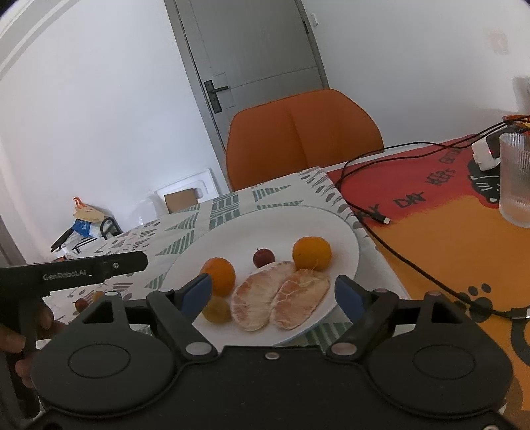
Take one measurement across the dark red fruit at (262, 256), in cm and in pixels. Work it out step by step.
Real size ~ 2.3 cm
Opposite edges: (253, 261), (272, 252)
Apparent size = sqrt((272 - 253)**2 + (261 - 252)**2) = 21 px
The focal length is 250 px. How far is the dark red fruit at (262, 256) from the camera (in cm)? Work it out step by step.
Depth = focal length * real size / apparent size = 250 * 2.3 / 21 = 27.4 cm
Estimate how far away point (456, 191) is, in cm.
29.8
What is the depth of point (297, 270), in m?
0.242
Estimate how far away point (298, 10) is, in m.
1.246
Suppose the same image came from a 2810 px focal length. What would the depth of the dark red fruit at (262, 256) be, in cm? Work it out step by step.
Depth = focal length * real size / apparent size = 2810 * 2.3 / 21 = 307.8 cm
